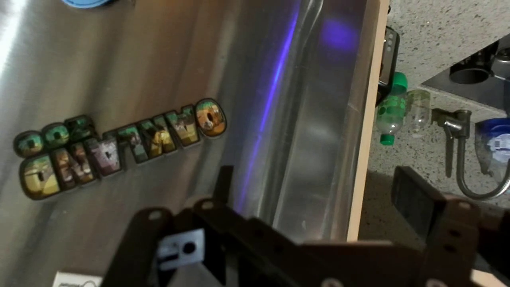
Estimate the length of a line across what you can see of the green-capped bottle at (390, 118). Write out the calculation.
Real size ≈ 26.8 cm
Edges: (386, 145), (397, 72)
Size in the image = √((397 − 386)² + (145 − 72)²) = 74 px
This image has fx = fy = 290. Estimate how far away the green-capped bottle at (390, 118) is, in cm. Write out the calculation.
Depth = focal length × real size ÷ size in the image = 290 × 26.8 ÷ 74 = 105.0 cm
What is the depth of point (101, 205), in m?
0.22
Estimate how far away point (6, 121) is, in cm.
21.7
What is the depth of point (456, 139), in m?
1.23
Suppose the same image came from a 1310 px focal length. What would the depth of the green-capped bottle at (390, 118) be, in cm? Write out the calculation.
Depth = focal length × real size ÷ size in the image = 1310 × 26.8 ÷ 74 = 474.4 cm
